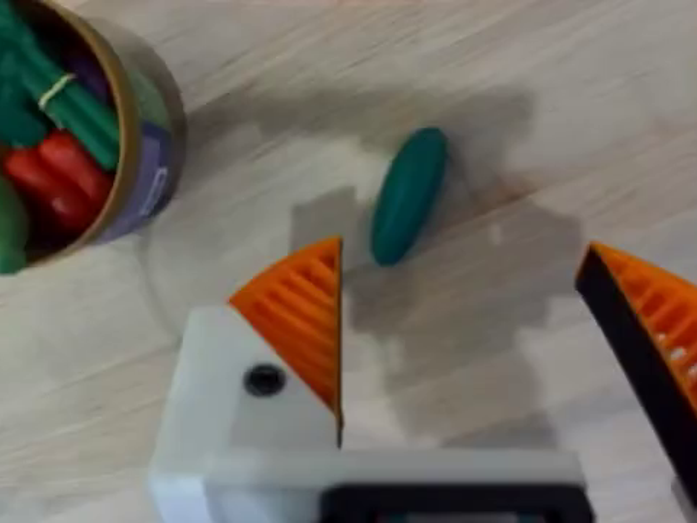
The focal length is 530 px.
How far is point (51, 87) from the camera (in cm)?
28.6
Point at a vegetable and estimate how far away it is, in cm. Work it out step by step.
Pixel: (410, 195)
Edges: (380, 263), (434, 128)
Size in the image = √((434 − 380)² + (263 − 128)²) = 145 px
Real size ≈ 8.8 cm
Depth = focal length × real size / size in the image = 530 × 8.8 / 145 = 32.2 cm
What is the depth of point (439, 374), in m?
0.355
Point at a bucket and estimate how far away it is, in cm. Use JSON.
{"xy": [145, 160], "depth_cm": 30.2}
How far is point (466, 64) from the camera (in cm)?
34.6
